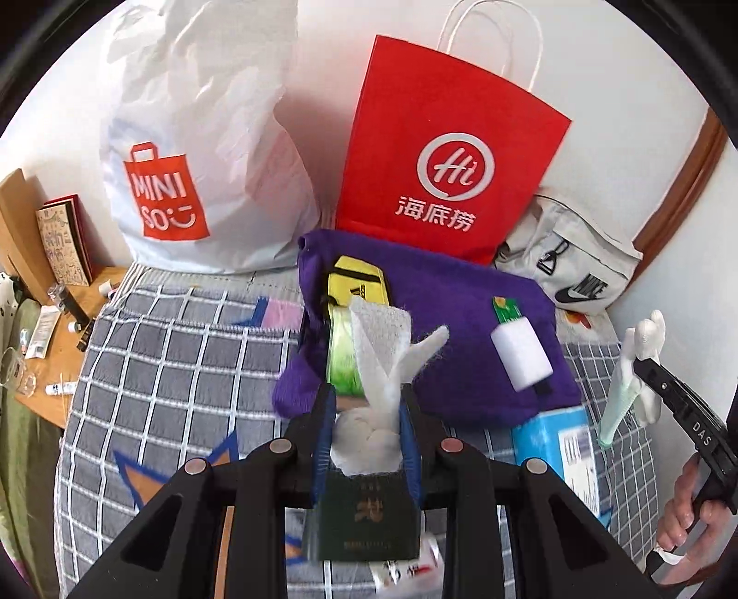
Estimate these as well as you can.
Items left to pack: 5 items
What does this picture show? A black gripper holds a fuzzy white item above a bed with a checked cover, a purple cloth and several bags.
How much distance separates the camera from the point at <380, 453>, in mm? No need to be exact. 97
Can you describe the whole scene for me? A bed with a grey checked cover has a purple cloth spread on it, with several small packaged items on and around the cloth. A white plastic bag, a red paper bag and a pale Nike bag stand along the wall behind. In front, a black gripper holds a fuzzy white item, and a hand with another black tool is at the right.
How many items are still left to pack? There are 5 items left to pack.
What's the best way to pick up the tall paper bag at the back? Lift it gently by its handles.
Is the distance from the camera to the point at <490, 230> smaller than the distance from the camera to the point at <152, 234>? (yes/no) No
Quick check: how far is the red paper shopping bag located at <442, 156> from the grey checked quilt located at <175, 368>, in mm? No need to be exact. 339
